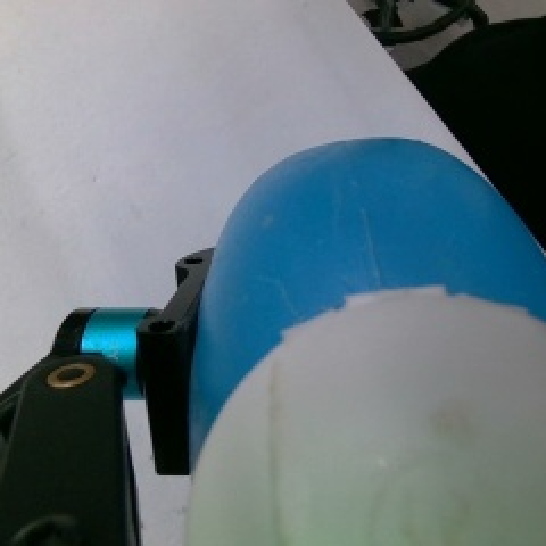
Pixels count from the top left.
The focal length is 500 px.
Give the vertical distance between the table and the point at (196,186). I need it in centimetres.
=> Its height is 0.0 cm.
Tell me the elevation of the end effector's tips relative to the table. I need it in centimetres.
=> I'd estimate 12.6 cm.
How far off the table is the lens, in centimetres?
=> The camera is at 23.9 cm.
